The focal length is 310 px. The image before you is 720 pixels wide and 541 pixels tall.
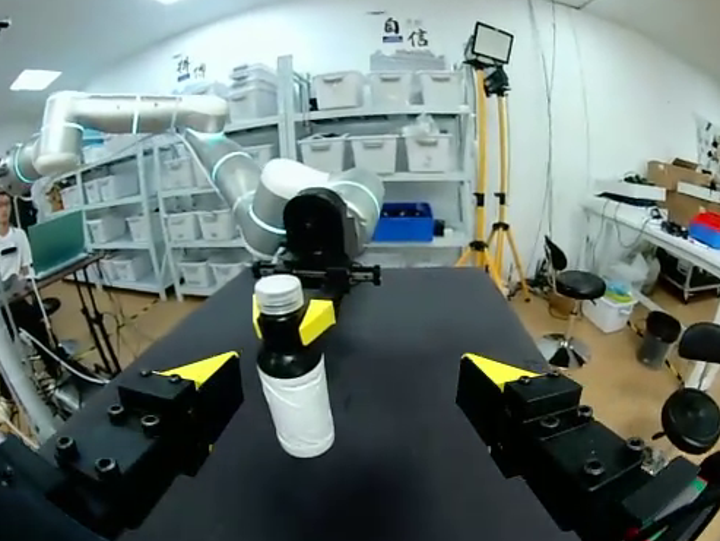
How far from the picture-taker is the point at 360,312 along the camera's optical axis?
2.077 ft

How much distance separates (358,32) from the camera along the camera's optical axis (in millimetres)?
1910

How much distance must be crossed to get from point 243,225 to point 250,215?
2.9 cm

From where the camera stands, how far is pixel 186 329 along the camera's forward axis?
551mm

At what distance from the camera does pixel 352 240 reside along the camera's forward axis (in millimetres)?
368

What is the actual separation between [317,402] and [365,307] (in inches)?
14.88

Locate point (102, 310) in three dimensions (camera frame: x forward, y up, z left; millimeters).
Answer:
(2023, -401, 2287)

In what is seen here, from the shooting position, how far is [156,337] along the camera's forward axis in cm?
174.0

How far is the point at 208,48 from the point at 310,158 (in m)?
1.758

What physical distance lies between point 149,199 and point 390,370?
8.391 ft

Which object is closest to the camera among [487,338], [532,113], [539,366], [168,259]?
[539,366]

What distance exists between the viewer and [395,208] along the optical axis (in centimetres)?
223.4

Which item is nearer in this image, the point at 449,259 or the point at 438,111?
the point at 438,111

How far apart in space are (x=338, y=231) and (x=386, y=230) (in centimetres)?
161.5

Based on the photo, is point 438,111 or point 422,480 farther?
point 438,111

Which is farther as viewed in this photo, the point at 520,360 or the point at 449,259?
the point at 449,259

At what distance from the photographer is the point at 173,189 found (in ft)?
6.785

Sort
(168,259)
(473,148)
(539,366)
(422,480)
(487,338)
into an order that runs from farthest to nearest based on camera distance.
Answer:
(168,259) > (473,148) > (487,338) > (539,366) > (422,480)

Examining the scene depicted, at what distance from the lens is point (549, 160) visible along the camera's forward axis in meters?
2.046

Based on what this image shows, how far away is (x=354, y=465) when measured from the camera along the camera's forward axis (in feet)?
0.953

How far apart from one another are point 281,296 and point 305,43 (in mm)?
2584

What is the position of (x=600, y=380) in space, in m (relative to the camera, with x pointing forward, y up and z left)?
(1.201, -0.616, -1.297)

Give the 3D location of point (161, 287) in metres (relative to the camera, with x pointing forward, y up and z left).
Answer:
(2.265, -0.168, 1.715)
